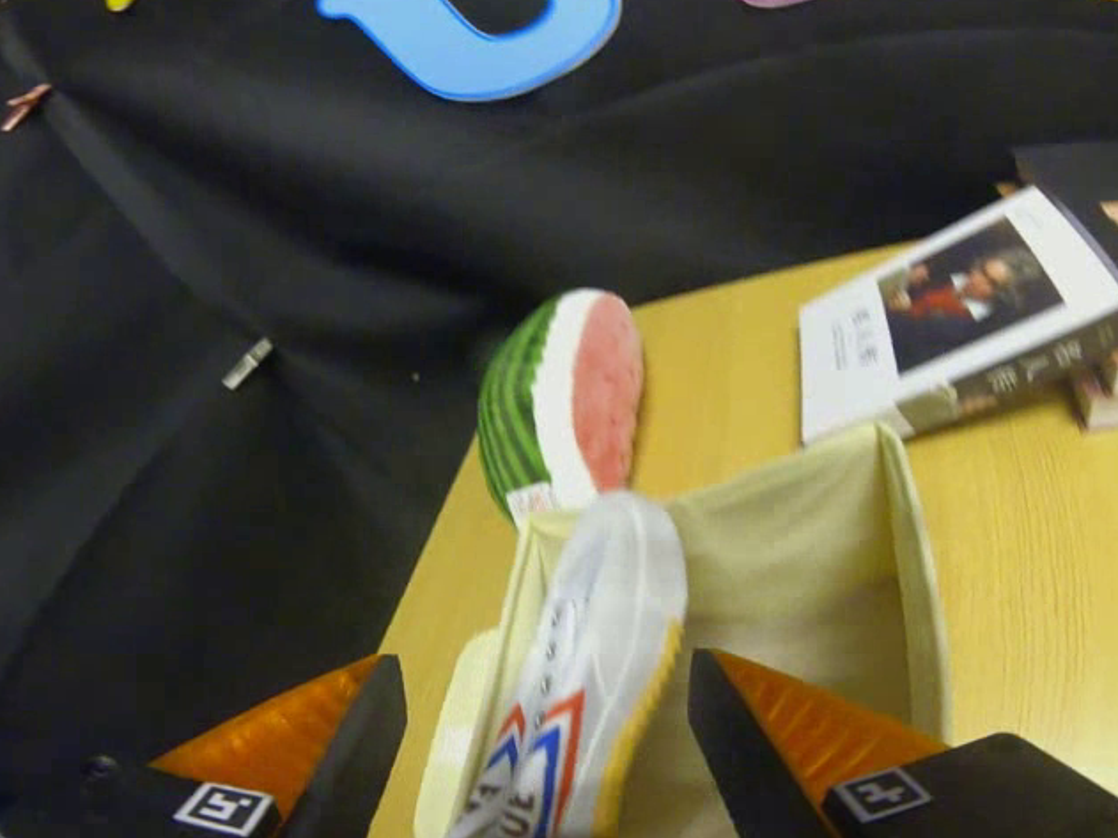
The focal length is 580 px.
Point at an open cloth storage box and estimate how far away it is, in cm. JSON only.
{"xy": [817, 574], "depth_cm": 30.6}
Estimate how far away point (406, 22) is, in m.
0.521
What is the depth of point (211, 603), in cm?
78.6
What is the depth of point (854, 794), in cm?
6.6
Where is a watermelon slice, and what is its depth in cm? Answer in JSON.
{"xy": [562, 401], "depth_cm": 49.8}
